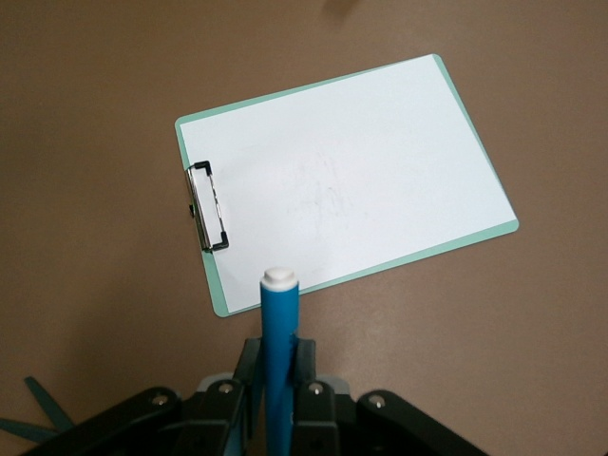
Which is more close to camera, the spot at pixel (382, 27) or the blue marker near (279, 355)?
The blue marker near (279, 355).
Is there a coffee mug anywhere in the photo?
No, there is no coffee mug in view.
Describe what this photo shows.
A light green clipboard holding white paper lies on a plain brown surface. In the foreground, a black gripper holds a blue marker-like object with a white end. Part of a dark green object is visible in the lower left corner.
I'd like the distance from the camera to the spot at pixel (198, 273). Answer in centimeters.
35.4 cm.
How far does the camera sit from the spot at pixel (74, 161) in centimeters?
39.0 cm.
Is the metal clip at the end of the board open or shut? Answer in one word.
Shut
